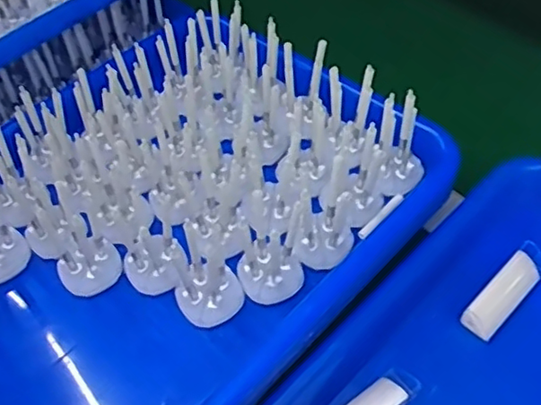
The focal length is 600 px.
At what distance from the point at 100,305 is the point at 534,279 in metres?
0.256

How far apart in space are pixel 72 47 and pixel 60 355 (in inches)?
9.62

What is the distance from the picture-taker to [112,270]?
0.351m

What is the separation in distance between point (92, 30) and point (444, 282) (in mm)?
353

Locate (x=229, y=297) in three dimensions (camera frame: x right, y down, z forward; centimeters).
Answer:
(-2.4, 5.3, 34.0)

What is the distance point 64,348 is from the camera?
0.338 metres

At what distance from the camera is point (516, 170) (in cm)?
39.7

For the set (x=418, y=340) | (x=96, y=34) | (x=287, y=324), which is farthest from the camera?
(x=96, y=34)

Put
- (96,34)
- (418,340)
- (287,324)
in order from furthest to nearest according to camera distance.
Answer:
(96,34) → (418,340) → (287,324)

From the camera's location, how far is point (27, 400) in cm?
31.8

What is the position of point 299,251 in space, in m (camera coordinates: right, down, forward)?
(0.015, 0.028, 0.352)

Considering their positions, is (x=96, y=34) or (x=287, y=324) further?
(x=96, y=34)

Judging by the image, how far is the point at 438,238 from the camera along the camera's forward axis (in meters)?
0.372

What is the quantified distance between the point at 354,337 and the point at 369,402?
0.111 feet

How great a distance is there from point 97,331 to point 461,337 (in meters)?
0.209

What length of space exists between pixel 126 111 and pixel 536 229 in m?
0.275

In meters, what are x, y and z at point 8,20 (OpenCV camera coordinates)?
(-0.190, -0.132, 0.414)

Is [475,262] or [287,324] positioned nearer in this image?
[287,324]

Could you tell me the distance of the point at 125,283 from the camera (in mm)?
350

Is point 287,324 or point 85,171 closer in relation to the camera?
point 287,324

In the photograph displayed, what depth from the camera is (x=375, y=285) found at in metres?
0.353

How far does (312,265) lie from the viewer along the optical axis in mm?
356

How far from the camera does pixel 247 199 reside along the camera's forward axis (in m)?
0.385
